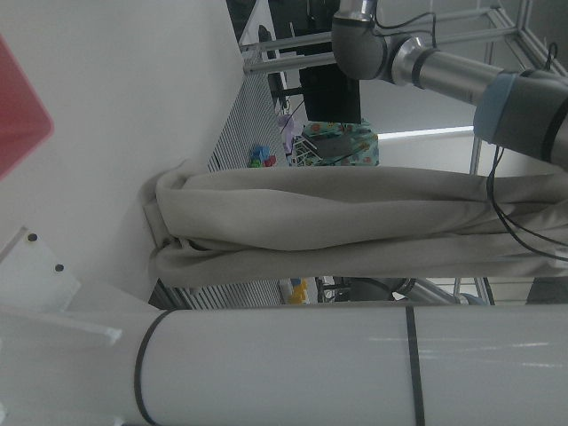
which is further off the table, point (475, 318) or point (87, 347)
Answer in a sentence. Of point (475, 318) and point (87, 347), point (475, 318) is higher.
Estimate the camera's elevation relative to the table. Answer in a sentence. The camera is 0.43 m above the table.
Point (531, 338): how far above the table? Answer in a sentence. Measured up from the table, point (531, 338) is at 0.55 m.
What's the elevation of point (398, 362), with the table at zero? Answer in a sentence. Point (398, 362) is 0.44 m above the table.
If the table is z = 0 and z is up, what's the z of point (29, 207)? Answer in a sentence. Relative to the table, the height of point (29, 207) is 0.00 m.
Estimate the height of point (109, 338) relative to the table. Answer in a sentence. Point (109, 338) is 0.15 m above the table.
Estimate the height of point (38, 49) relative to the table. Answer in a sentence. Measured up from the table, point (38, 49) is at 0.00 m.
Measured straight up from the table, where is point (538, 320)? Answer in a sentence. Point (538, 320) is 0.56 m above the table.
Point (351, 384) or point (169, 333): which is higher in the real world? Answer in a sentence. Of point (351, 384) and point (169, 333), point (351, 384) is higher.
